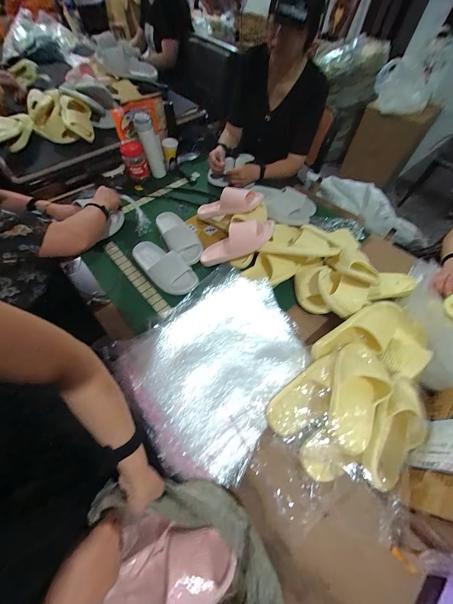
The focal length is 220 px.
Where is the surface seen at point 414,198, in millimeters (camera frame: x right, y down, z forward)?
(1488, -820, 1783)

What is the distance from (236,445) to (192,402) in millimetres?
132

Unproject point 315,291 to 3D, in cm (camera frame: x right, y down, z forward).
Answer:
(24.8, -3.0, 62.4)

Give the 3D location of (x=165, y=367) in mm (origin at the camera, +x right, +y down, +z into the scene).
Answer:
(-150, 163, 555)

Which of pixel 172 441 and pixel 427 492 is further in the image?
pixel 172 441

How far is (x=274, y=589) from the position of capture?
0.385 meters

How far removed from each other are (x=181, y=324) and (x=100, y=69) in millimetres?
1209

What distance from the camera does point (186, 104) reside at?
3.805 ft

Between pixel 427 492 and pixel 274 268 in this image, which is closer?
pixel 427 492

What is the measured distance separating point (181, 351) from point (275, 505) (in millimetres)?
373

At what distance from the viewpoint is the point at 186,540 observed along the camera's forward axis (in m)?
0.450

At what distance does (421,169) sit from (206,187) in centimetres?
218.8

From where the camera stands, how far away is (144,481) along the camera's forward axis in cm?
37.3

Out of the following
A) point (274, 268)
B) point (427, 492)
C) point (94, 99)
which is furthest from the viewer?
point (94, 99)

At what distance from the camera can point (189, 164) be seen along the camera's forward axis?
1.044 m

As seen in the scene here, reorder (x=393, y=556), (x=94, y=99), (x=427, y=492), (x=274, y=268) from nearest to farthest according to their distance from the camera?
(x=427, y=492), (x=393, y=556), (x=274, y=268), (x=94, y=99)

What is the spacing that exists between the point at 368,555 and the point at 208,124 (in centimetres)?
161.7

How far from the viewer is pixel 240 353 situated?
0.585 m

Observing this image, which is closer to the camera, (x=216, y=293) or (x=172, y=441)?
(x=172, y=441)

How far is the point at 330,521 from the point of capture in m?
0.435

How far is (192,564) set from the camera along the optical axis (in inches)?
16.91

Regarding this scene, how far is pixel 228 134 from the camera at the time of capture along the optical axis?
1088 millimetres

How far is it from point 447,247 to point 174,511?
118.2 centimetres
